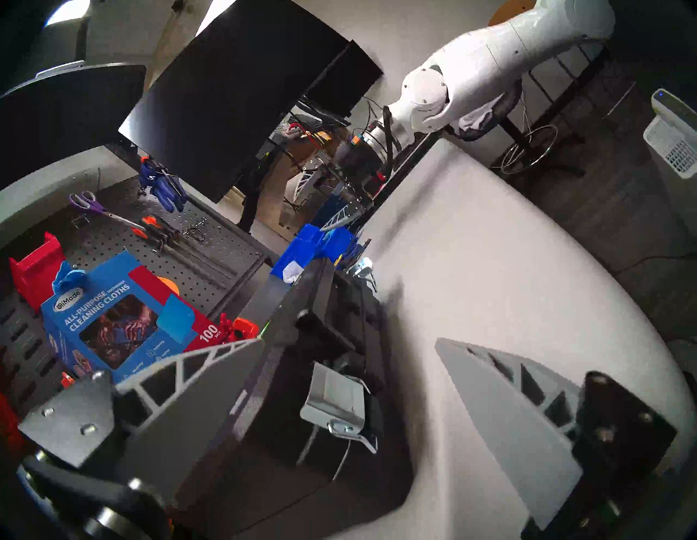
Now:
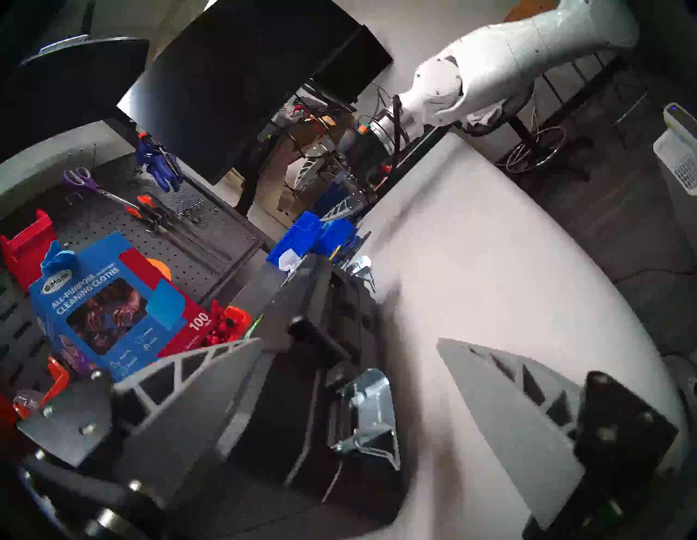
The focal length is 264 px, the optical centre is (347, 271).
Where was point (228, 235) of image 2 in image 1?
[232, 251]
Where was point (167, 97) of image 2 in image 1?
[167, 120]
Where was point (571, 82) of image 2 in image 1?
[558, 79]
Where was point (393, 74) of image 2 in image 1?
[384, 87]
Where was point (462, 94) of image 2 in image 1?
[448, 100]
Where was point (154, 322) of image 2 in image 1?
[165, 335]
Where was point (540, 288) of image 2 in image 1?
[528, 272]
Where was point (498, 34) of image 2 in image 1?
[478, 39]
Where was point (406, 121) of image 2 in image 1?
[397, 130]
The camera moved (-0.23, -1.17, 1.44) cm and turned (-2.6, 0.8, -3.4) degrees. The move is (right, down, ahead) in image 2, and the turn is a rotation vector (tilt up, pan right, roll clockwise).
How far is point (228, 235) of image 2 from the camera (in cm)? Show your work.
Same point in image 1: (232, 251)
Lens distortion: small
Without the rotation = (232, 251) rotated by (2.6, -0.8, 3.4) degrees = (229, 232)
Shift in y = 232 - 235 = -3 px, too small to triangulate
Estimated depth ≈ 81.7 cm
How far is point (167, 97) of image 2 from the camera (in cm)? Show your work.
Same point in image 1: (167, 120)
Lens distortion: too large to triangulate
Estimated depth ≈ 57.9 cm
